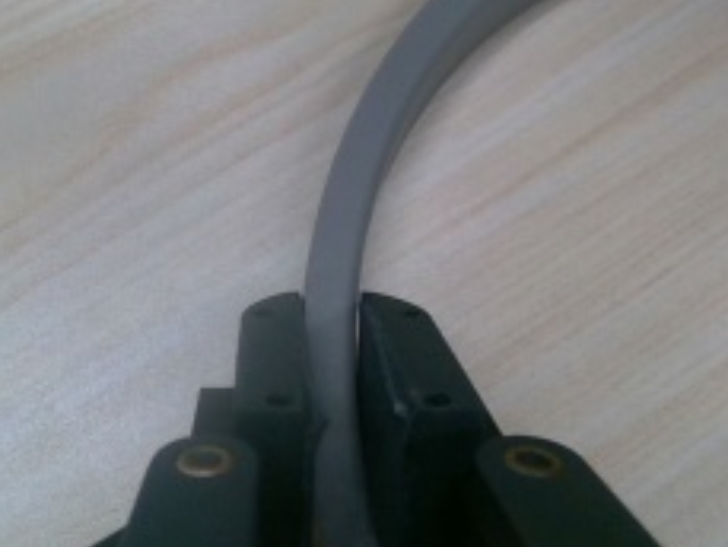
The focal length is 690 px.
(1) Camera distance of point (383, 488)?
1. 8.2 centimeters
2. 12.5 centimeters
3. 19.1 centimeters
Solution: 1.
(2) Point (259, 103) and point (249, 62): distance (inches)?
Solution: 0.4 inches
